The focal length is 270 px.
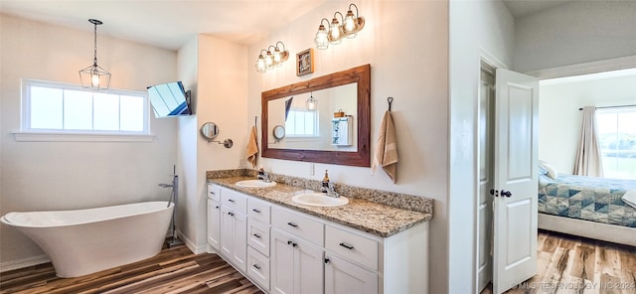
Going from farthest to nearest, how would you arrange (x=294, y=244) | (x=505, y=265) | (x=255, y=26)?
(x=255, y=26) > (x=505, y=265) > (x=294, y=244)

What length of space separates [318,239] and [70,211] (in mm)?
2952

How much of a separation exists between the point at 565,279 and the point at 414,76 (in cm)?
256

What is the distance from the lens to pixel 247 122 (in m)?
3.55

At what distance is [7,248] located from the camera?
274 centimetres

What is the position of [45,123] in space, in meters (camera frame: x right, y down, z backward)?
(-2.95, -0.25, -2.94)

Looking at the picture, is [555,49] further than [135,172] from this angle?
No

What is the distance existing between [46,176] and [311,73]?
9.95 feet

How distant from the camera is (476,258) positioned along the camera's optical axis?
204 cm

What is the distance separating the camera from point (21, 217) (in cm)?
259

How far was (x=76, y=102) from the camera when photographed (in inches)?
123

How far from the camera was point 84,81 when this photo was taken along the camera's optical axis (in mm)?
3121

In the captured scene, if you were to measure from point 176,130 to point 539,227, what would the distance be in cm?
533

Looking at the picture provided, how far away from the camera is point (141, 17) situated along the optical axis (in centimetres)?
272

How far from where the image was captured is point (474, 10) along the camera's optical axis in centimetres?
198

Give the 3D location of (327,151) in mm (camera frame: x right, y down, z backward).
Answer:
(86, 41, -2457)

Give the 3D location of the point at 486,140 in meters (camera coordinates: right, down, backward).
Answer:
(1.49, -0.06, -2.39)

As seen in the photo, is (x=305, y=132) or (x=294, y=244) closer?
(x=294, y=244)

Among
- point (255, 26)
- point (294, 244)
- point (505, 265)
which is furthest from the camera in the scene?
point (255, 26)

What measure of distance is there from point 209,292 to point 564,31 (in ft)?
12.9

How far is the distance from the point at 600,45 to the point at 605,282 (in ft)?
7.12

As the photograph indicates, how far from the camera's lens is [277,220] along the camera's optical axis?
2121 millimetres
